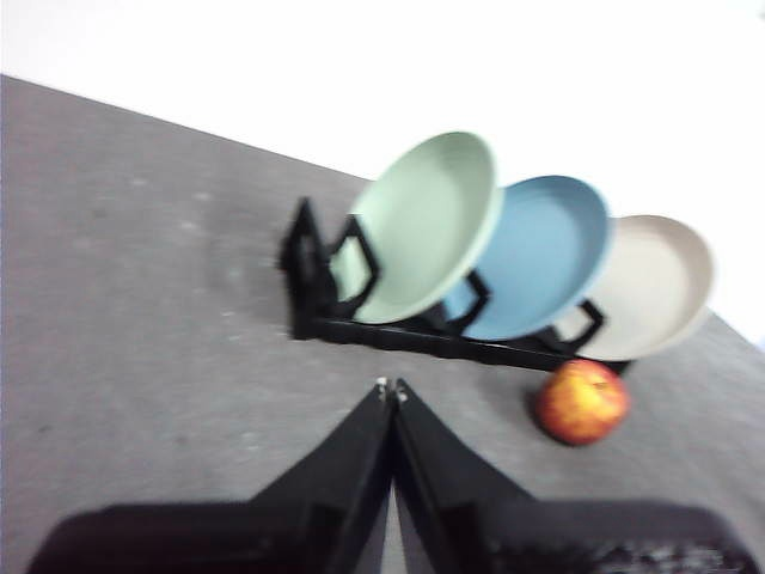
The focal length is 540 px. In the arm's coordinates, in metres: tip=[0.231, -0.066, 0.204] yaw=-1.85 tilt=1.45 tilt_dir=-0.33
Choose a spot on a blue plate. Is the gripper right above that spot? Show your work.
Blue plate: pixel (540, 262)
Spot straight below the gripper: below the image
Gap right in the image ≈ 0.197 m
Gap up in the image ≈ 0.395 m
Image right, in the arm's axes = (cos(yaw), sin(yaw)) = (cos(-1.85), sin(-1.85)) = (-0.276, -0.961)
Image up, in the arm's axes = (-sin(yaw), cos(yaw)) = (0.961, -0.276)
Move = gap right × image right + gap up × image up = 0.197 × (-0.276, -0.961) + 0.395 × (0.961, -0.276) = (0.325, -0.298) m
Goal = tip + move = (0.231, -0.066) + (0.325, -0.298) = (0.556, -0.364) m
Distance to move = √(0.325² + (-0.298)²) = 0.441 m
Lined up (within 0.02 m)? 0.441 ≥ 0.02, so no
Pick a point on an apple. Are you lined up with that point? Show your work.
Apple: pixel (582, 401)
Spot straight below the gripper: below the image
Gap right in the image ≈ 0.234 m
Gap up in the image ≈ 0.262 m
Image right, in the arm's axes = (cos(yaw), sin(yaw)) = (cos(-1.85), sin(-1.85)) = (-0.276, -0.961)
Image up, in the arm's axes = (-sin(yaw), cos(yaw)) = (0.961, -0.276)
Move = gap right × image right + gap up × image up = 0.234 × (-0.276, -0.961) + 0.262 × (0.961, -0.276) = (0.187, -0.297) m
Goal = tip + move = (0.231, -0.066) + (0.187, -0.297) = (0.418, -0.363) m
Distance to move = √(0.187² + (-0.297)²) = 0.351 m
Lined up (within 0.02 m)? 0.351 ≥ 0.02, so no
